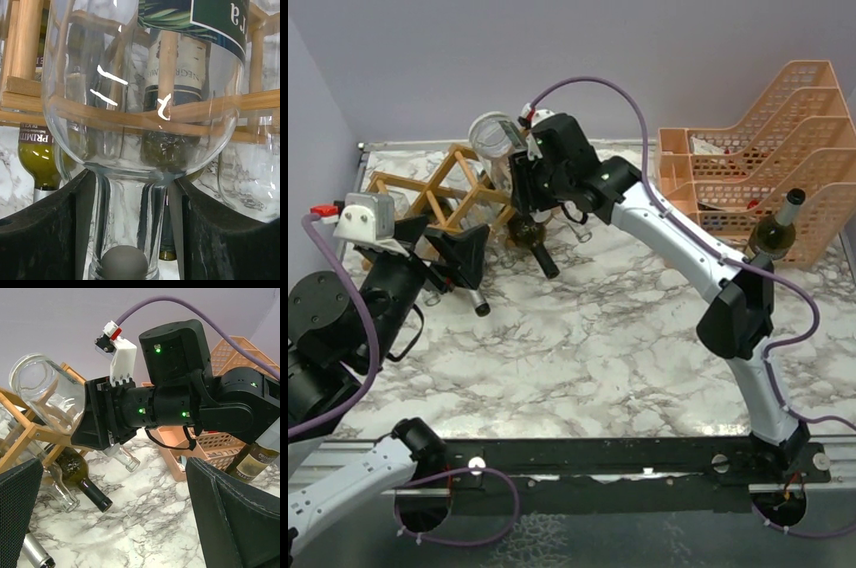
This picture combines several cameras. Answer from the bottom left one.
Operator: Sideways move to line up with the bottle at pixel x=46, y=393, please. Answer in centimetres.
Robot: left: 12.6 centimetres
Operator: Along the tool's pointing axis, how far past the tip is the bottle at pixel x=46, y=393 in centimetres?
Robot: 24.4 centimetres
